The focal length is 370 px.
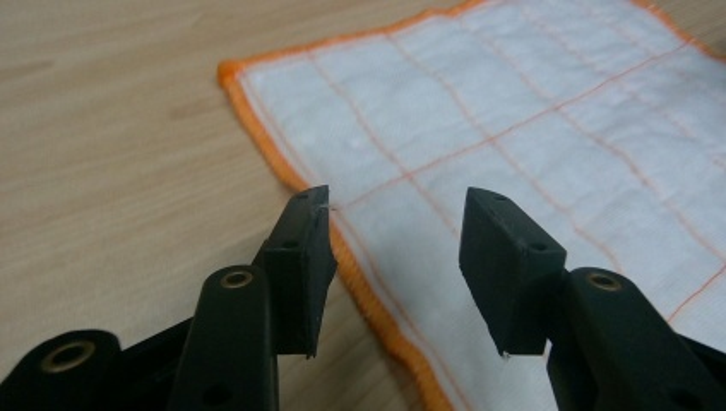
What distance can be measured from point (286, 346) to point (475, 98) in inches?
5.96

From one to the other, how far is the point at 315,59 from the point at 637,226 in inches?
6.40

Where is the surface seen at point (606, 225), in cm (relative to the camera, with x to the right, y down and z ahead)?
(9.9, 0.8, 15.0)

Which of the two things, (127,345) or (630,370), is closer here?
(630,370)

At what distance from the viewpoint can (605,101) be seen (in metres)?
0.19

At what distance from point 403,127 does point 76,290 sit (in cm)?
13.5

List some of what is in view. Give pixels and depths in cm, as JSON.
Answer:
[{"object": "cloth", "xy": [533, 112], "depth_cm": 18.1}]

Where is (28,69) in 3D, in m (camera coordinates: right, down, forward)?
(-0.147, -0.060, 0.162)

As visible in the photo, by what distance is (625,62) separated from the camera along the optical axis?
21.2 centimetres

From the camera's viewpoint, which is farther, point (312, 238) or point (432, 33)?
point (432, 33)

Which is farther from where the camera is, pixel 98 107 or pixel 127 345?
pixel 98 107

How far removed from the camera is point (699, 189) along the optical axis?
6.53 inches

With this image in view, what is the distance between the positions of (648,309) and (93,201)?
0.16 metres

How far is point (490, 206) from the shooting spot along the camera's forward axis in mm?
90

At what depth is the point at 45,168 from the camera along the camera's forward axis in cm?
13.7

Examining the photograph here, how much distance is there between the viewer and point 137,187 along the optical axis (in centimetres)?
13.7

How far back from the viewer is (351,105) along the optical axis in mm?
171

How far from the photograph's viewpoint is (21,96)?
0.504 ft
